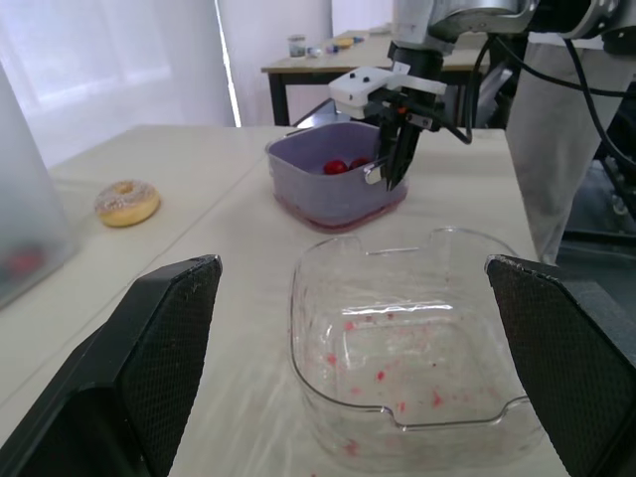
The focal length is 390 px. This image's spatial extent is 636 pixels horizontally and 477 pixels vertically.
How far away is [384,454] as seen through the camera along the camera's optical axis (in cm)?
23.2

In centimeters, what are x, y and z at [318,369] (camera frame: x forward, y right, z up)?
(28.6, -0.1, -9.7)

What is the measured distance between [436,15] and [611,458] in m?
0.367

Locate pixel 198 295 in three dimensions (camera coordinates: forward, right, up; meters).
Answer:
(0.082, -0.026, -0.012)

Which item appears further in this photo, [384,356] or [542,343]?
[384,356]

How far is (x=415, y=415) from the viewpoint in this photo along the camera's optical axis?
0.250 meters

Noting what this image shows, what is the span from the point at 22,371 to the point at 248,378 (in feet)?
0.615

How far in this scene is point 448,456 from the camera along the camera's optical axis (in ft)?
0.721

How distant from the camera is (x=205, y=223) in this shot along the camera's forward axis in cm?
48.5

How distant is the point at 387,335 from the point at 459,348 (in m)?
0.055

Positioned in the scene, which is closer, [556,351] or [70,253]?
[556,351]

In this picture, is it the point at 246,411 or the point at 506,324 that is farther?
the point at 246,411

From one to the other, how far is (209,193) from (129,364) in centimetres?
52.0

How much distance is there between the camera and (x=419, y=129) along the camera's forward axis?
1.287 feet

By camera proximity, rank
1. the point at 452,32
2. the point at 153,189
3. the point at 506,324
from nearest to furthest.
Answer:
the point at 506,324, the point at 452,32, the point at 153,189

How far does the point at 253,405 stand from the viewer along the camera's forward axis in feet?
0.863

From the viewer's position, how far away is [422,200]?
19.21 inches

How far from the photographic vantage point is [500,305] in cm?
9.4

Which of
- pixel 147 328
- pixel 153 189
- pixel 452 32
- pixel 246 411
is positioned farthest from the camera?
pixel 153 189

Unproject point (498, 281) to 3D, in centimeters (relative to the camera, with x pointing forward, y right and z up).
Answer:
(9.3, 4.3, -1.1)

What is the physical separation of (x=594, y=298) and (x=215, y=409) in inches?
10.02

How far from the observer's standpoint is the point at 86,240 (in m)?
0.471

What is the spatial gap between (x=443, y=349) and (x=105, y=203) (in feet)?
1.408
